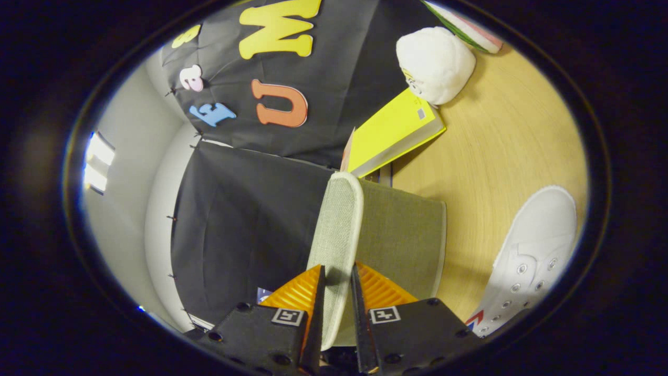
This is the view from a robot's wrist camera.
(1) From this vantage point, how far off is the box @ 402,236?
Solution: Approximately 165 mm.
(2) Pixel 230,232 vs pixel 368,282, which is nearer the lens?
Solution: Pixel 368,282 is closer.
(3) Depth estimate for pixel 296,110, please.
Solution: The depth is 672 mm.
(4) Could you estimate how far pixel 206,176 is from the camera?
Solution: That's 957 mm.
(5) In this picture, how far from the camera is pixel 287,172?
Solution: Roughly 1005 mm from the viewpoint.
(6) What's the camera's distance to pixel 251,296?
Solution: It's about 851 mm away.
